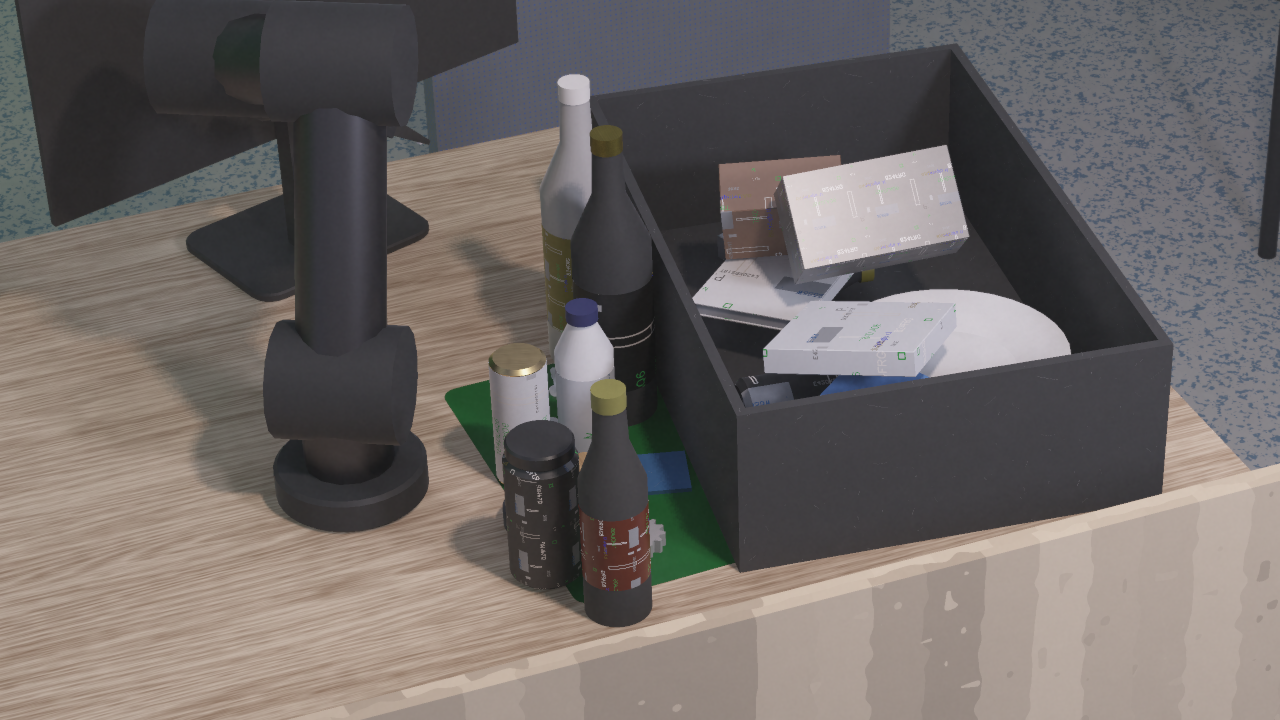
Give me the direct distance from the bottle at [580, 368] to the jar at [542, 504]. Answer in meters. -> about 0.20 m
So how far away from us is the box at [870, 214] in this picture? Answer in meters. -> about 2.85 m
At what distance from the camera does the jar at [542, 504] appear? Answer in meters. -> about 2.60 m
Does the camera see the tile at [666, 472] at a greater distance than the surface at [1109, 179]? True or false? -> false
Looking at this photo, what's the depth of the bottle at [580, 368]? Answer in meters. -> about 2.75 m
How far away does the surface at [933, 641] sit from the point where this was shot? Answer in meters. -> about 2.27 m
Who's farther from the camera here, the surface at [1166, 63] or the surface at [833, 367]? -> the surface at [1166, 63]
